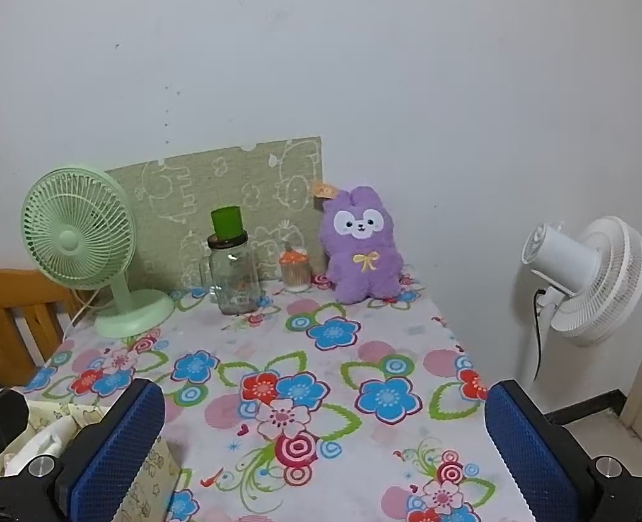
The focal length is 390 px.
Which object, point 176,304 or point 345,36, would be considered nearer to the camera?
point 345,36

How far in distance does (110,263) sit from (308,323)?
13.63 inches

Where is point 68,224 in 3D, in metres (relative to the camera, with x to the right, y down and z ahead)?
(-0.396, -0.061, 0.516)

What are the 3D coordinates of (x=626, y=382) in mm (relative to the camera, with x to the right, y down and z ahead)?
(1131, 439, 1056)

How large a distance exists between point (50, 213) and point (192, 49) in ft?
1.317

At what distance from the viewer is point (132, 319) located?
0.667 m

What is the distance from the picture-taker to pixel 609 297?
1.886ft

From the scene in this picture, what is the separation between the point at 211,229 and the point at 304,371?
397mm

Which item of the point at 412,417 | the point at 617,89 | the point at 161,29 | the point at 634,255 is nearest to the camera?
the point at 412,417

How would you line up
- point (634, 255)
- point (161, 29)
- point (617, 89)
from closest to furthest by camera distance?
1. point (634, 255)
2. point (161, 29)
3. point (617, 89)

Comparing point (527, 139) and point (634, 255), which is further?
point (527, 139)

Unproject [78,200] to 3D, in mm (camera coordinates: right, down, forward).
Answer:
(-375, -96, 513)

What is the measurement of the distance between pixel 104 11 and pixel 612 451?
191.1 centimetres

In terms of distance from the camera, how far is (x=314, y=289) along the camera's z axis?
759 millimetres

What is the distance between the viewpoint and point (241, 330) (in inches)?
25.13

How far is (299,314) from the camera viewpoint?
26.33 inches

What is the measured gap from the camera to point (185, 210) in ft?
2.498

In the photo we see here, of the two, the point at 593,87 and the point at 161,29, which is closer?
the point at 161,29

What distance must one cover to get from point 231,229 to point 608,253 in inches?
28.72

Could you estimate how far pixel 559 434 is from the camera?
76 millimetres

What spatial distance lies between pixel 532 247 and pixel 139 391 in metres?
0.785

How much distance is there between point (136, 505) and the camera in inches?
10.15

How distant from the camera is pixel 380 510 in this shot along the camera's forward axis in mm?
304
